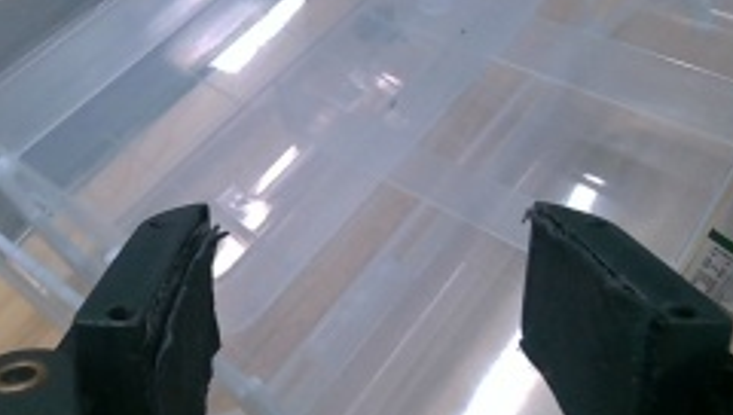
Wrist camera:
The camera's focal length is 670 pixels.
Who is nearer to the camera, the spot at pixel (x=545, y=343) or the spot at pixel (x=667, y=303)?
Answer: The spot at pixel (x=667, y=303).
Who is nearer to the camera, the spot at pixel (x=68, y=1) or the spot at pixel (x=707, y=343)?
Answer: The spot at pixel (x=707, y=343).
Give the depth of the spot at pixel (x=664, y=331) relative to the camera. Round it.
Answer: 7 centimeters.
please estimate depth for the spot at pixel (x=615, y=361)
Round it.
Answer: 8 centimeters.
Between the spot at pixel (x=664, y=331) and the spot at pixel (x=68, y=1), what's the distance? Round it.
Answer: 23 centimeters.
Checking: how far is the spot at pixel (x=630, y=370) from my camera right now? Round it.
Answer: 8 centimeters.
